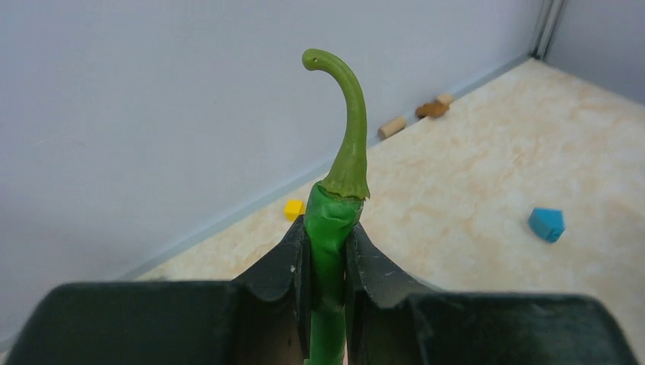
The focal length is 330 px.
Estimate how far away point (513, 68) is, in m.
0.679
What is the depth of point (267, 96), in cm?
47.3
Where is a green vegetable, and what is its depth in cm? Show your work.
Location: (339, 193)
Edge pixels: (306, 207), (362, 206)
Size in the image = √((362 − 306)² + (207 − 206)²) = 56 px
Actual size ≈ 1.9 cm
Depth = focal length × actual size / size in the image = 330 × 1.9 / 56 = 11.2 cm
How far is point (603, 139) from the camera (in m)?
0.510
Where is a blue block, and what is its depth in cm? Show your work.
Location: (544, 220)
Edge pixels: (544, 239), (548, 209)
Size in the image = √((548 − 544)² + (239 − 209)²) = 30 px
Actual size ≈ 3.8 cm
Depth = focal length × actual size / size in the image = 330 × 3.8 / 30 = 41.8 cm
